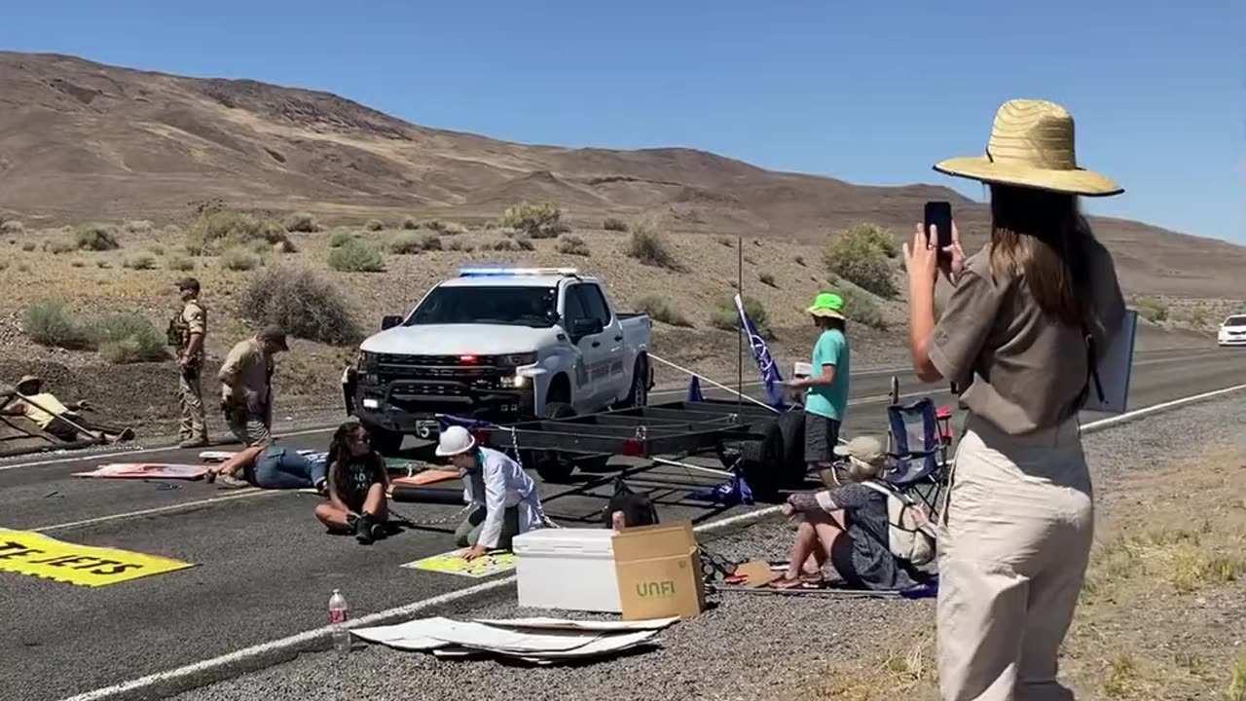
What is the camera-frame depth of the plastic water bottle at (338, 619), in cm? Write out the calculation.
Edge pixels: (335, 588), (343, 650)
Real size parallel to the image plane ≈ 32.8 cm
Size in pixels = √((343 - 335)² + (650 - 588)²) = 63 px
Focal length ≈ 1330 px
Depth = focal length · real size / size in pixels = 1330 · 32.8 / 63 = 692.4 cm
